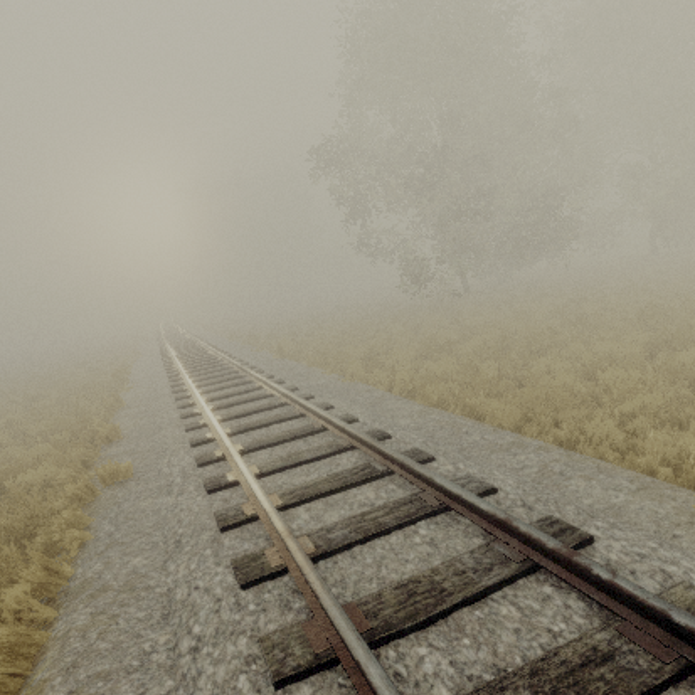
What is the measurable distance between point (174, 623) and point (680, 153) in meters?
32.8

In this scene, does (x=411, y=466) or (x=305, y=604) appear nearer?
(x=305, y=604)

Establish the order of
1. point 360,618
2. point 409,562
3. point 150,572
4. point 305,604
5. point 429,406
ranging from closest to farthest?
point 360,618 < point 305,604 < point 409,562 < point 150,572 < point 429,406

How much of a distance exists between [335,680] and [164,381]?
614 inches

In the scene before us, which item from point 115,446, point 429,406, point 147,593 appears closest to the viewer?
point 147,593

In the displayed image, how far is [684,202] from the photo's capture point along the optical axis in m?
32.3

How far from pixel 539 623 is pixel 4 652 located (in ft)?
13.9

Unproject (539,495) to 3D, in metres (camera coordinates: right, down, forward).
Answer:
(1.81, 1.40, 4.93)

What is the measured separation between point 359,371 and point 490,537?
31.6ft

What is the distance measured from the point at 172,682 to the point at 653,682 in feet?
9.72

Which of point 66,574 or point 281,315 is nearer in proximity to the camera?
point 66,574

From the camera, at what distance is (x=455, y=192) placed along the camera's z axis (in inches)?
978

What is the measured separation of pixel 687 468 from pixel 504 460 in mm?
1885

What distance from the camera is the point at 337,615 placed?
3.36 meters

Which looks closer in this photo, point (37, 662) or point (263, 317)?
point (37, 662)

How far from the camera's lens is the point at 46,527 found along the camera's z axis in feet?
22.7

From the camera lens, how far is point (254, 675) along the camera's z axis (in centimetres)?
332

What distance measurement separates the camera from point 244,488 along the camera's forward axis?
6345 millimetres

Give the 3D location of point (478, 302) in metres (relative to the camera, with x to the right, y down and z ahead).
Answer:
(6.67, -2.26, 26.83)

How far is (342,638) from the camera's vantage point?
3.15m

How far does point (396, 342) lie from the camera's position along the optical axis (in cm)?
1806

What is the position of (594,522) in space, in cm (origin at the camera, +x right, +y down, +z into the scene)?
(203, 144, 427)
